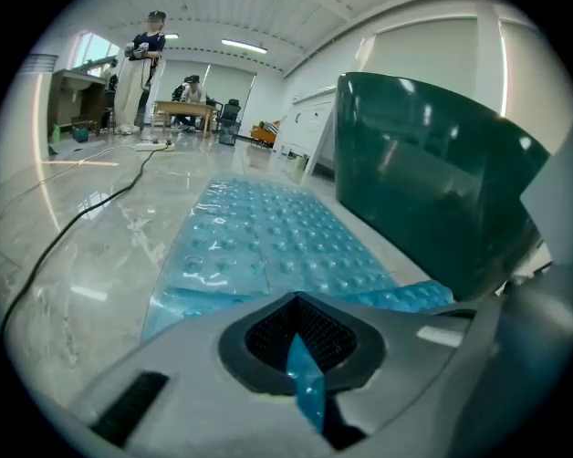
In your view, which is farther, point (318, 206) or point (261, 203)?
point (318, 206)

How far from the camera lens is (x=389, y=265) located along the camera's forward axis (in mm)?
293

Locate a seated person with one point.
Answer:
(190, 87)

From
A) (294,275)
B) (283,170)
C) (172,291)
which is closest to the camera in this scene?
(172,291)

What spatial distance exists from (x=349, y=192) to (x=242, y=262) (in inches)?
21.78

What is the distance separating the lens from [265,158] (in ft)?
3.791

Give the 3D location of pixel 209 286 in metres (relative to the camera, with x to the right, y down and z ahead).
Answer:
(-0.088, 0.066, 0.139)

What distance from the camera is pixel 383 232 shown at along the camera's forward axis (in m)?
0.456

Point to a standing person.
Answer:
(145, 58)

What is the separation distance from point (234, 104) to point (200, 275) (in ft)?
16.269

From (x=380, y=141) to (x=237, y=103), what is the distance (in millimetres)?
4736

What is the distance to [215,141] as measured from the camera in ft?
4.415

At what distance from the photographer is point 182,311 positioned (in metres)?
0.107

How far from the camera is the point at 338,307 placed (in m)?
0.077

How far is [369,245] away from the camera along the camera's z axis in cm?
35.0

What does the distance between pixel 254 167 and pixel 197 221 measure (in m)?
0.583

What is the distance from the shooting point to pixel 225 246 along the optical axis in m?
0.196

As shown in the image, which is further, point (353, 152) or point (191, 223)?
point (353, 152)

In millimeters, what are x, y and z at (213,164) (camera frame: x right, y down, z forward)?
(-327, -284, 537)
